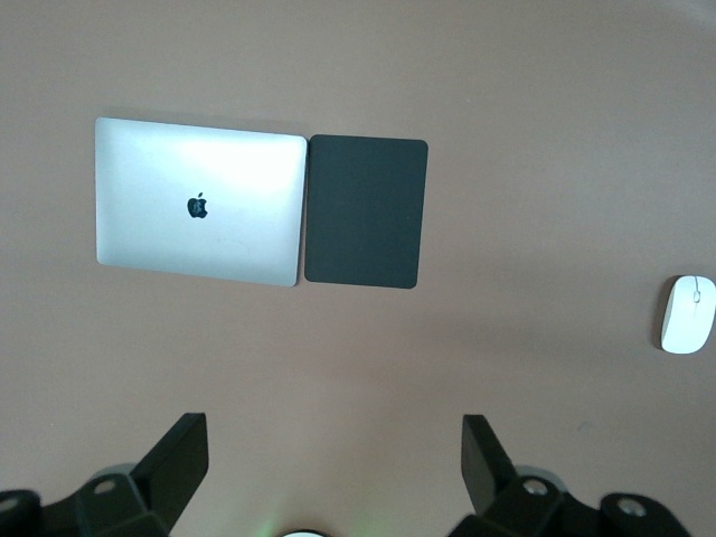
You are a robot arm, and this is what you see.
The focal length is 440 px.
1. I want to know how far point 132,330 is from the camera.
around 26.2 inches
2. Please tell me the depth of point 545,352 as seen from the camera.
around 25.0 inches
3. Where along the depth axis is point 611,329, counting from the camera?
around 24.6 inches
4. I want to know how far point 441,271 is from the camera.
around 24.5 inches
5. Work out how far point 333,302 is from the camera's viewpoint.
around 25.2 inches
